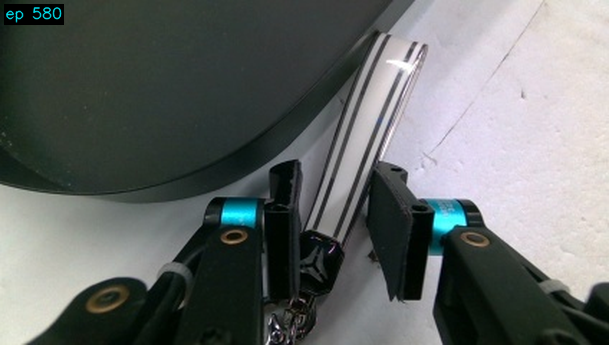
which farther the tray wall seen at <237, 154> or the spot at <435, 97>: the spot at <435, 97>
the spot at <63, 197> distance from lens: 10.9 cm
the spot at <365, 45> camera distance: 10.4 cm
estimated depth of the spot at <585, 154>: 11.4 cm
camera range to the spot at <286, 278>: 7.2 cm
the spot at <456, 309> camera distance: 6.7 cm
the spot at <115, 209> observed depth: 10.8 cm
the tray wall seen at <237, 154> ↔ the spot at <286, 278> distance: 3.7 cm
